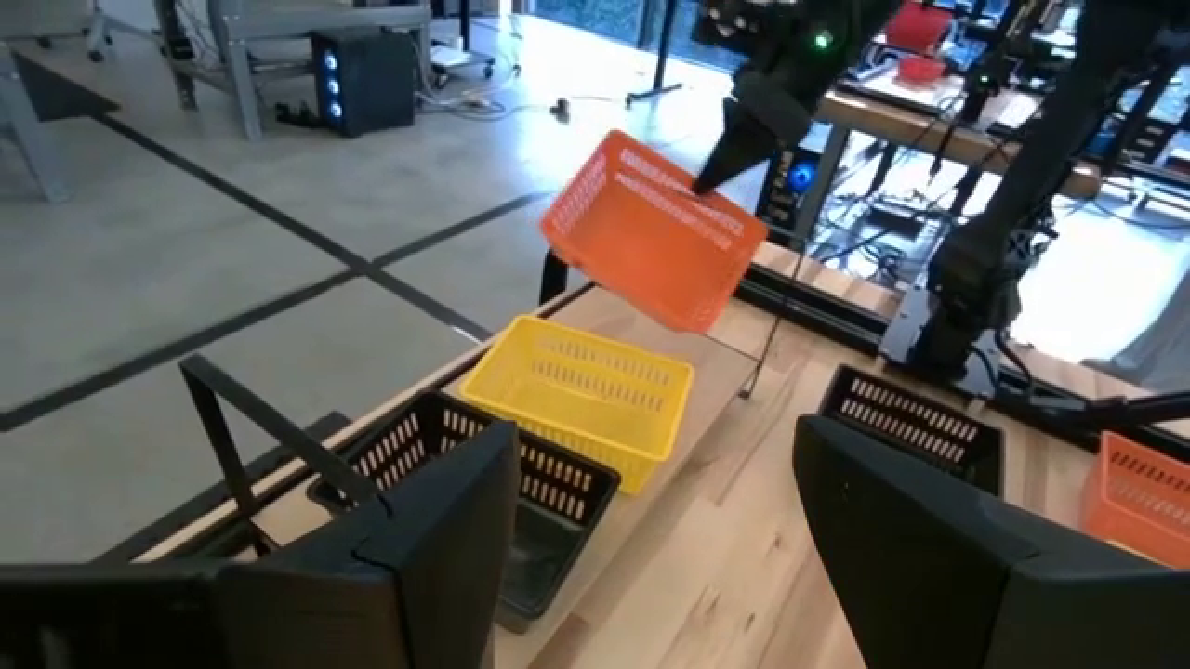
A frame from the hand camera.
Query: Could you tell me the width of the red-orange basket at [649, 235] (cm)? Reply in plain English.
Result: The red-orange basket at [649, 235] is roughly 11.1 cm across.
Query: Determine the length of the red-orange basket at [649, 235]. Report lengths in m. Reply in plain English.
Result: Taking its longest dimension, the red-orange basket at [649, 235] measures about 0.158 m.
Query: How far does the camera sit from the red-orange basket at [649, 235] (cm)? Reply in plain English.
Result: The distance from the camera to the red-orange basket at [649, 235] is 49.6 cm.
